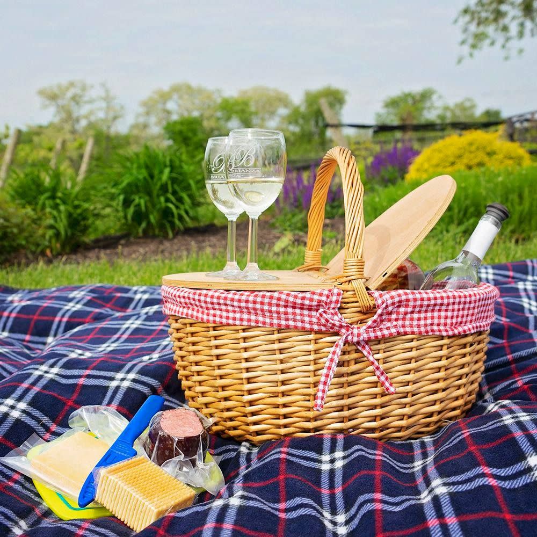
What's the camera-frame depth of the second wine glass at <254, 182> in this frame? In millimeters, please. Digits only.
1105

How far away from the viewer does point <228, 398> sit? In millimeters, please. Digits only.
1136

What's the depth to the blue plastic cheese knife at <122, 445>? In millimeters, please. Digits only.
1080

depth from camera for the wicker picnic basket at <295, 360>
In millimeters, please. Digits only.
1088

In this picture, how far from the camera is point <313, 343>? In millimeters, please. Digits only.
1084

